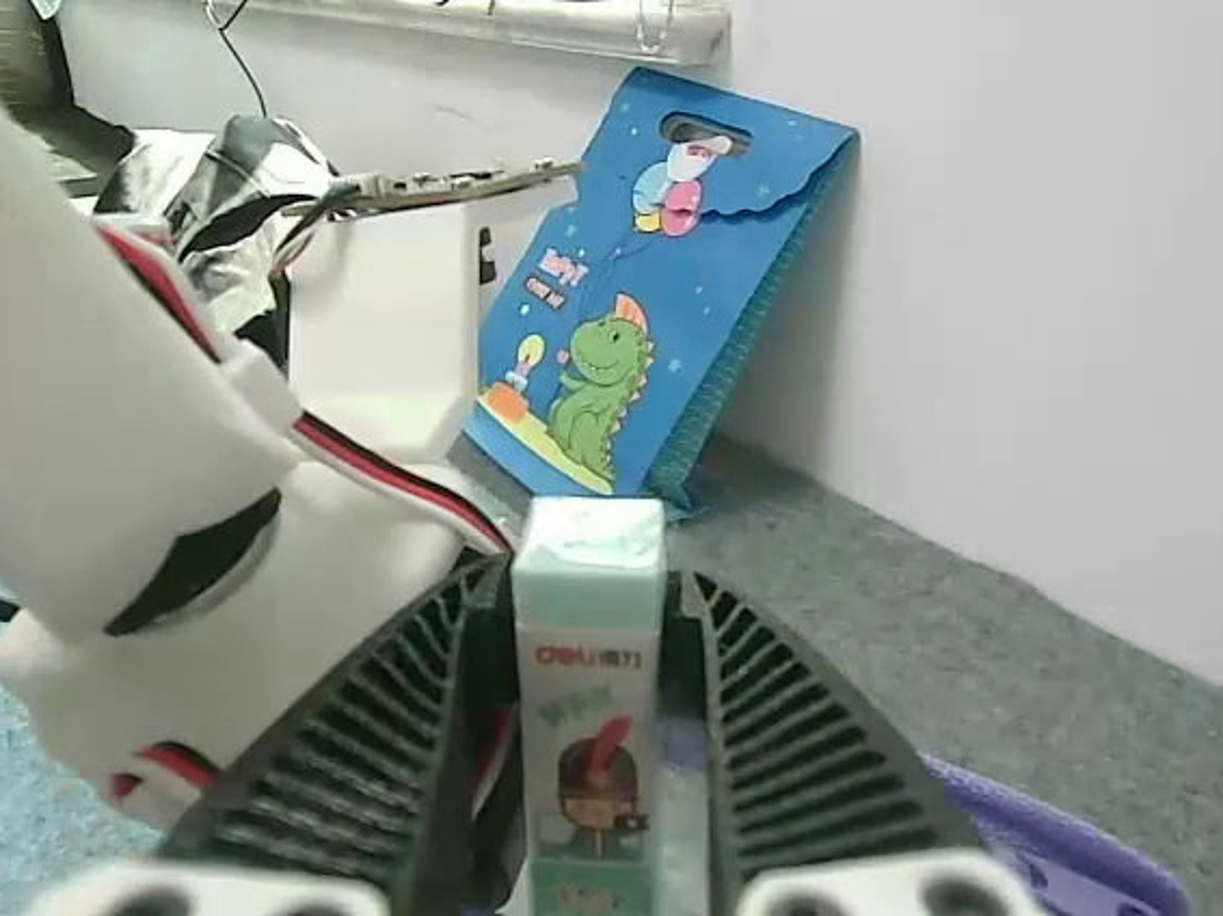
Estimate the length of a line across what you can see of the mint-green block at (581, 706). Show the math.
Actual size ≈ 1.7 cm
Edge pixels: (521, 706), (655, 706)
Apparent size = 655 − 521 = 134 px
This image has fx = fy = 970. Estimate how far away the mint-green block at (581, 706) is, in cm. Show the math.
Distance = focal length × actual size ÷ apparent size = 970 × 1.7 ÷ 134 = 12.3 cm
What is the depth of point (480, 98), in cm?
88.5
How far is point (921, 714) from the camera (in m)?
0.427
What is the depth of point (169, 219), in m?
0.870
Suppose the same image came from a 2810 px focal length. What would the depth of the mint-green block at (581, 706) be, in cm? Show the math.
Distance = focal length × actual size ÷ apparent size = 2810 × 1.7 ÷ 134 = 35.6 cm
